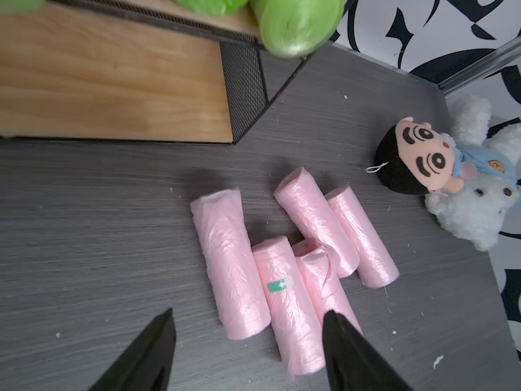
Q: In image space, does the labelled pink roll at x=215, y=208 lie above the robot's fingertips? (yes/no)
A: Yes.
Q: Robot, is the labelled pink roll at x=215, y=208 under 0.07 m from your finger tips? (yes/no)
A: No.
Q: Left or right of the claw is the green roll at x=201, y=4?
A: Left.
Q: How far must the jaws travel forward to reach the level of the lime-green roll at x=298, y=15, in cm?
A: 9.5 cm.
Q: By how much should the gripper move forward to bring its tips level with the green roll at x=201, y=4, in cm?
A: 9.4 cm.
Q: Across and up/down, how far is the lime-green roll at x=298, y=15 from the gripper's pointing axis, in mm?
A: Right 29 mm and up 111 mm.
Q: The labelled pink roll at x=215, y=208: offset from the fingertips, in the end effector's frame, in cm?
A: Left 2.9 cm, down 3.3 cm and forward 14.6 cm.
